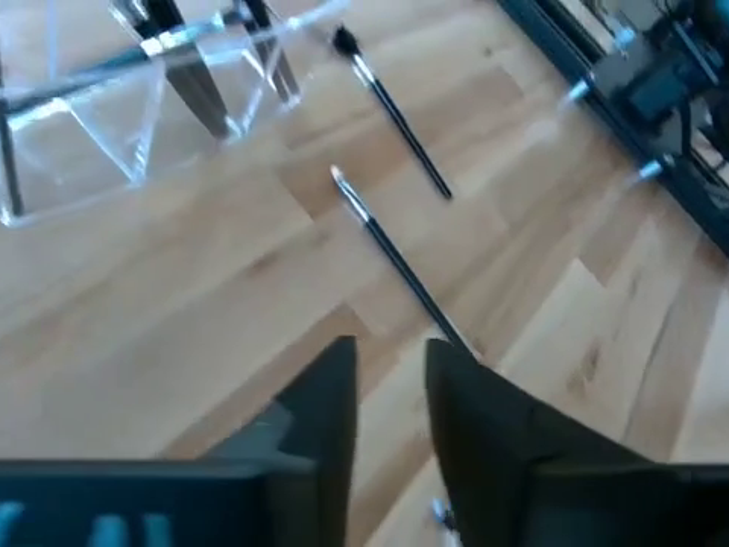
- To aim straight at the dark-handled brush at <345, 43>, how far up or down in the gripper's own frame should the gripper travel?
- 94 millimetres up
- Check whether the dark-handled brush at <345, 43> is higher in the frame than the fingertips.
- Yes
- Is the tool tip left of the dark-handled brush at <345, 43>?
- No
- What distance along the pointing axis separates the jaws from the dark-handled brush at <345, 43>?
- 294 millimetres
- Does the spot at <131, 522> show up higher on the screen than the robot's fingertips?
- No
